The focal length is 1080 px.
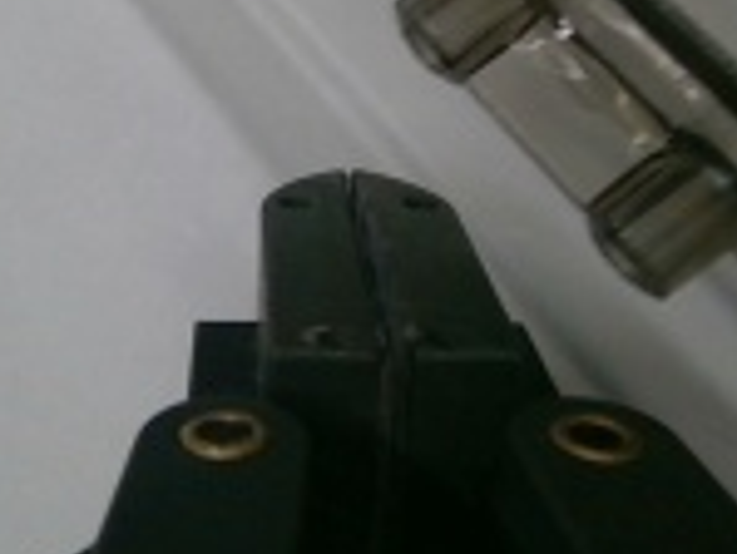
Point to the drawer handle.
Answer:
(576, 140)

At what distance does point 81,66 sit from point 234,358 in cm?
7.7

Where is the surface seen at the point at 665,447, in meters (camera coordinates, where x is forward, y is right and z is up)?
(0.072, 0.018, -0.011)

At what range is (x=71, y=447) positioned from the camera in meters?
0.134

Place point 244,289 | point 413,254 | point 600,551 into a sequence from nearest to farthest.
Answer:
point 600,551 → point 413,254 → point 244,289

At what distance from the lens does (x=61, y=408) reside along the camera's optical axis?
5.34 inches

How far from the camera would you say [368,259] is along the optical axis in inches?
3.57

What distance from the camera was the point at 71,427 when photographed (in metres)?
0.135

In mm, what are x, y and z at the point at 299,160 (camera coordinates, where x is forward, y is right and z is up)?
(141, -9, 15)

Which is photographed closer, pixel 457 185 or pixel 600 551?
pixel 600 551

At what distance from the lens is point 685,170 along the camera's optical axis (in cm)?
8.7

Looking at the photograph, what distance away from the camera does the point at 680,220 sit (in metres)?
0.087

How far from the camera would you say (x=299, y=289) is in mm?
84

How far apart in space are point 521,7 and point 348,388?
38 millimetres

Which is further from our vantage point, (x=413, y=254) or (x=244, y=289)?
(x=244, y=289)

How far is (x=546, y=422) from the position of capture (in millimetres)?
73

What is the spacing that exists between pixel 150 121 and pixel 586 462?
0.093m

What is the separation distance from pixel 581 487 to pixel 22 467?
88 mm
